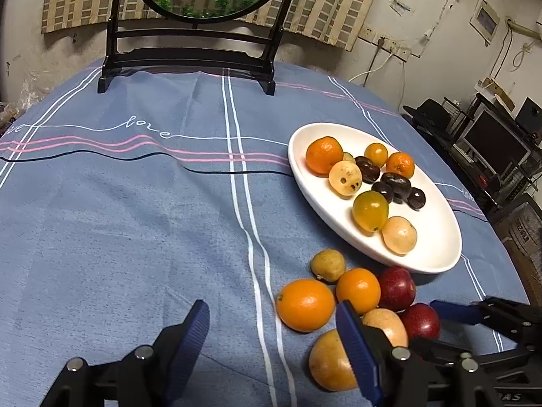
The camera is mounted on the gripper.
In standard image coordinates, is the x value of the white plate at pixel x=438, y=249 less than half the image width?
No.

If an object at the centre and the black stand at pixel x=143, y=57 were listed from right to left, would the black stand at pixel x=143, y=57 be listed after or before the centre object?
After.

